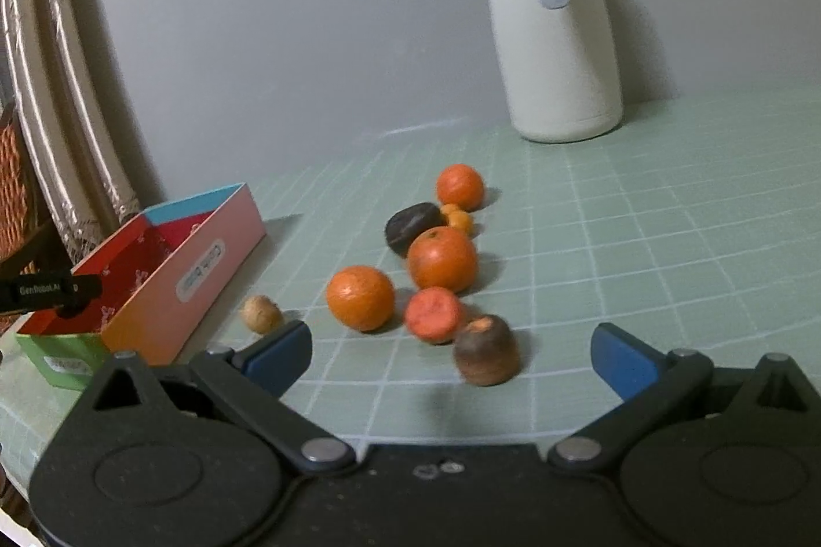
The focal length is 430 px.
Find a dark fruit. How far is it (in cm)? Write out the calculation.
Pixel: (487, 357)
Endpoints: (457, 366), (515, 337)
Apparent size = sqrt((515 - 457)^2 + (366 - 337)^2) = 65 px
Physical size: about 2.9 cm
Distance from the camera = focal length * physical size / apparent size = 430 * 2.9 / 65 = 19.2 cm
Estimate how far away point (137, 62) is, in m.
0.632
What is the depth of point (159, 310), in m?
0.253
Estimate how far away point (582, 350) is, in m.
0.196
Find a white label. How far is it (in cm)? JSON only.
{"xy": [191, 281], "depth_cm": 29.7}
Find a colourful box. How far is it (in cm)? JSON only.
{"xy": [165, 265], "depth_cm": 26.9}
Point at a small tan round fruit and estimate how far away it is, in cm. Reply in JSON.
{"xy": [259, 312], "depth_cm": 25.6}
